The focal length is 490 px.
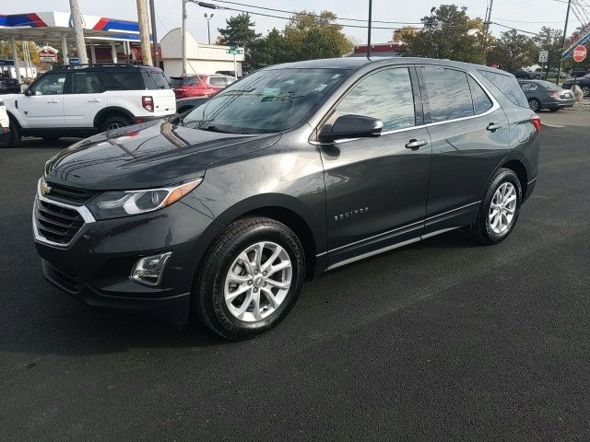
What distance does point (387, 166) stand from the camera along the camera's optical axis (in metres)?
3.62

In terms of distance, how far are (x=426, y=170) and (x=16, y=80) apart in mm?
33785

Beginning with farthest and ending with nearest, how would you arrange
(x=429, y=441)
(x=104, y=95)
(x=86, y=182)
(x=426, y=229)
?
(x=104, y=95)
(x=426, y=229)
(x=86, y=182)
(x=429, y=441)

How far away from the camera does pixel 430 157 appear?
3932mm

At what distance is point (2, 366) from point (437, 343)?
8.60 feet

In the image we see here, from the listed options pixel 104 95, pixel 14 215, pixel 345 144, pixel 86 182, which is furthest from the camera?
pixel 104 95

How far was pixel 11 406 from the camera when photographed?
2.54 metres

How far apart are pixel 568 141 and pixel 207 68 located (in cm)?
4684

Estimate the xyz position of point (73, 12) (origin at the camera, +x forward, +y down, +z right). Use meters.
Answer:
(15.40, -6.50, -6.91)

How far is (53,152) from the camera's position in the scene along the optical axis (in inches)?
425

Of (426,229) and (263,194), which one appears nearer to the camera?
(263,194)

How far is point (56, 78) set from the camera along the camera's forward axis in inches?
429

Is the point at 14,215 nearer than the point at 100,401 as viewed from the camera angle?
No

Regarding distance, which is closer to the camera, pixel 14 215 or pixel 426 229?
pixel 426 229

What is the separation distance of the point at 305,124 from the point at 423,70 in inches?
54.7

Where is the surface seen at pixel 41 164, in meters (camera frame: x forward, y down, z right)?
(9.27, -1.06, -4.74)

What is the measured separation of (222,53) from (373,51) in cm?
2133

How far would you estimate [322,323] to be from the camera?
3.39 m

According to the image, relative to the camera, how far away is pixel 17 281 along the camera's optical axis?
3980mm

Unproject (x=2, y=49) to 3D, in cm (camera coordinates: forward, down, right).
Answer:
(6719, -2337, -3978)

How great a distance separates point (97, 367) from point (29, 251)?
2.26 m

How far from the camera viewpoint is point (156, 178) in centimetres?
275

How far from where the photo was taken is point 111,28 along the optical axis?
96.9 ft
